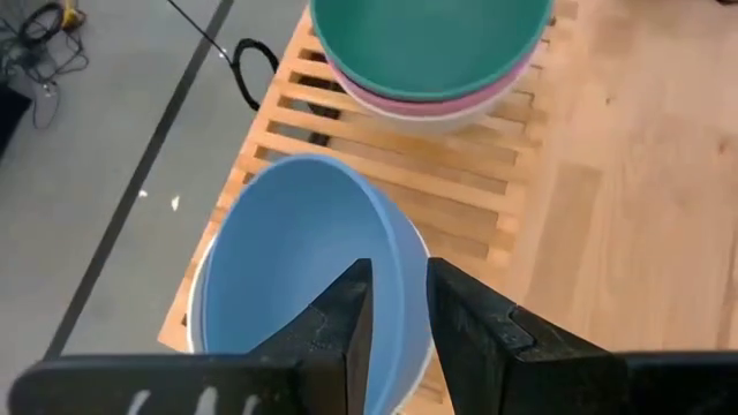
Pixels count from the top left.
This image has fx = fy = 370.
**How much more forward travel do the fingers need to be level with the blue bowl at pixel (302, 268)?**
10.8 cm

**How far should you strafe to line up with the blue bowl at pixel (302, 268)?**
Left: 5.3 cm

**Tell me how far into the scene the pink bowl at pixel (444, 106) sits, measured from the camera.**
22.2 cm

